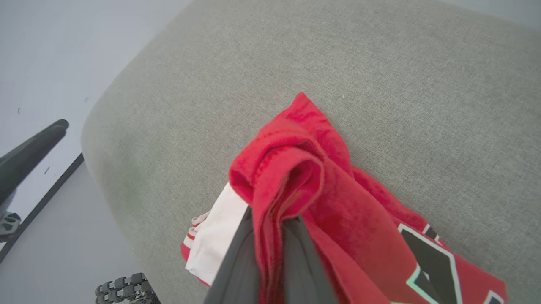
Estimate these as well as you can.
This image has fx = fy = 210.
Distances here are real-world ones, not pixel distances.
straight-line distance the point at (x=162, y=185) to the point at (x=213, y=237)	12.7 cm
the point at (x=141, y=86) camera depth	35.9 cm
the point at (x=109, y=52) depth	75.1 cm
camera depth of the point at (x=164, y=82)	33.4 cm
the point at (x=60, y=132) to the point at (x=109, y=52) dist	80.4 cm
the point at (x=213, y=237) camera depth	18.4 cm
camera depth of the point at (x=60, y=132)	18.5 cm
